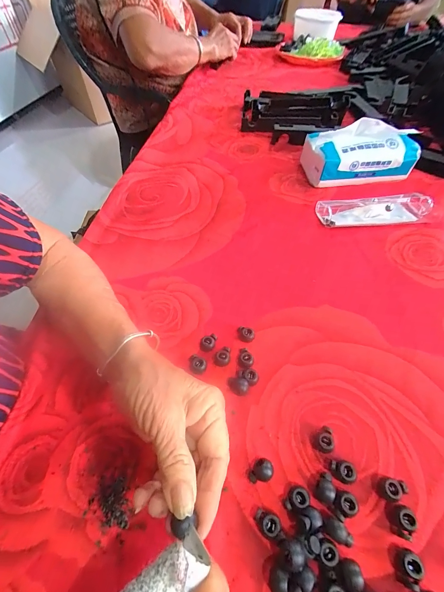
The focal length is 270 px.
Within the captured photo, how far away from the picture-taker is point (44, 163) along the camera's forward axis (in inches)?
71.09

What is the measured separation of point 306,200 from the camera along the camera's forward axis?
0.421 m

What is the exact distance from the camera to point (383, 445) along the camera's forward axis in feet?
0.729

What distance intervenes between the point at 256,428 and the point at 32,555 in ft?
0.576

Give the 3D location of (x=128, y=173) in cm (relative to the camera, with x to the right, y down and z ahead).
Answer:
(-16.2, -21.4, 46.6)

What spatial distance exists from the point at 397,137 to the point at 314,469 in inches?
18.47

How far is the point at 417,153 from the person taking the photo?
41.1cm

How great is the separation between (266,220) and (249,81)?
58.7 cm

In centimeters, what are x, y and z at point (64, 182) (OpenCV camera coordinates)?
(-111.9, -80.8, 190.1)

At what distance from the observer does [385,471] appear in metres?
0.211

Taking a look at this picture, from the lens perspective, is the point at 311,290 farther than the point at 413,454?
Yes

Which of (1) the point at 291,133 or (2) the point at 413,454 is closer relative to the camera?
(2) the point at 413,454

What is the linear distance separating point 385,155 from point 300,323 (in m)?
0.312

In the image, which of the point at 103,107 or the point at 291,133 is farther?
the point at 103,107

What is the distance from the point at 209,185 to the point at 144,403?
38.3 cm

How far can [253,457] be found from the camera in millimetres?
220

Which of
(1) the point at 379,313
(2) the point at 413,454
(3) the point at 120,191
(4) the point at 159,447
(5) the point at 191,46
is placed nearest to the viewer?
(4) the point at 159,447

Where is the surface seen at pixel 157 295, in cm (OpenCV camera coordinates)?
(-7.6, -0.1, 31.7)

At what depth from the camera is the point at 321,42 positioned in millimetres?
793

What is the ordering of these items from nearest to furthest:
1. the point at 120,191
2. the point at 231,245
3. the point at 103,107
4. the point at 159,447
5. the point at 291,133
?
the point at 159,447
the point at 231,245
the point at 120,191
the point at 291,133
the point at 103,107

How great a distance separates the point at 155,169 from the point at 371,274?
0.392 meters

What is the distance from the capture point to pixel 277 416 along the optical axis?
0.238 metres

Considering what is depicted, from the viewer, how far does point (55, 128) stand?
1.728 meters
